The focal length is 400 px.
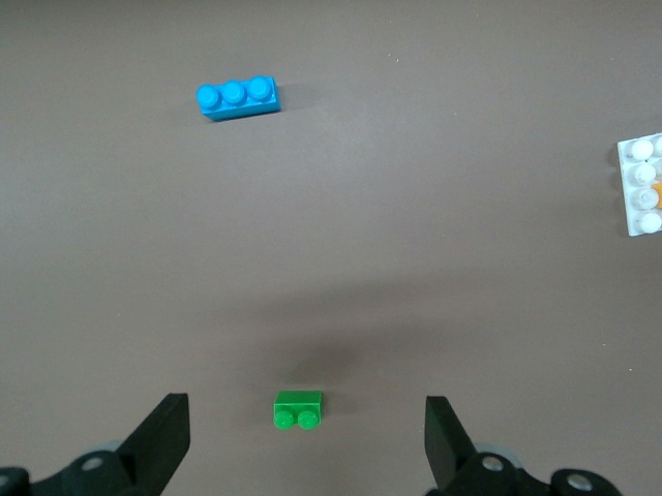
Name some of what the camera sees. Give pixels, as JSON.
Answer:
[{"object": "yellow block", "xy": [661, 191]}]

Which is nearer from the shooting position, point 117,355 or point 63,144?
point 63,144

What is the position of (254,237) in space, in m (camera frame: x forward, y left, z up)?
(0.546, 0.108, 0.021)

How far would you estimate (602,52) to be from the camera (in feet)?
1.668

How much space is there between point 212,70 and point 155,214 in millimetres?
206

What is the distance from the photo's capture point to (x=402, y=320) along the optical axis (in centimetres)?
55.5

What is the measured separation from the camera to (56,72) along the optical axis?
0.525 metres

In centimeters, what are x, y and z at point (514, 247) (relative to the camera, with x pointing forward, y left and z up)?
(54.0, -24.4, 0.7)

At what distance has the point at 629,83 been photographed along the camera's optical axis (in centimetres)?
51.3

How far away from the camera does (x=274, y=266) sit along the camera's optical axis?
0.550 metres

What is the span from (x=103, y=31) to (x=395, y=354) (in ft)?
1.906

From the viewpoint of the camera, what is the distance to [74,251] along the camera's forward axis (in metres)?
0.553

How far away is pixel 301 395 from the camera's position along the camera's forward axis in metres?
0.557

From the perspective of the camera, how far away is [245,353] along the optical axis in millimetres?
566

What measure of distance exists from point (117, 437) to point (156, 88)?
500mm

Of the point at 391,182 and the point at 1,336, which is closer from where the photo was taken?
the point at 391,182

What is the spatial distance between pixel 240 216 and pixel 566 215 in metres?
0.438
